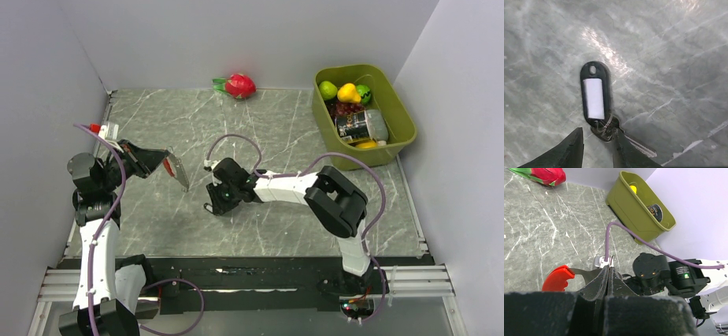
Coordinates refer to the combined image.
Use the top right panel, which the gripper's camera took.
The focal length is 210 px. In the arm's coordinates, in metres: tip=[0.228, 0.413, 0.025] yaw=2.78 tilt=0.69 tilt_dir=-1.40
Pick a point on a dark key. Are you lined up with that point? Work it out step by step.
Dark key: pixel (601, 133)
Going straight down, the gripper lands at: (600, 129)
Gap right in the image ≈ 0.000 m
Gap up in the image ≈ -0.003 m
Image right, in the arm's axes = (cos(yaw), sin(yaw)) = (cos(2.78), sin(2.78)) = (-0.935, 0.354)
Image up, in the arm's axes = (-sin(yaw), cos(yaw)) = (-0.354, -0.935)
Move = gap right · image right + gap up · image up = 0.000 · (-0.935, 0.354) + (-0.003) · (-0.354, -0.935) = (0.001, 0.003) m
Goal = tip + move = (0.228, 0.413) + (0.001, 0.003) = (0.229, 0.416) m
Distance to move = √(0.001² + 0.003²) = 0.003 m
Lined up (within 0.02 m)? 0.003 < 0.02, so yes
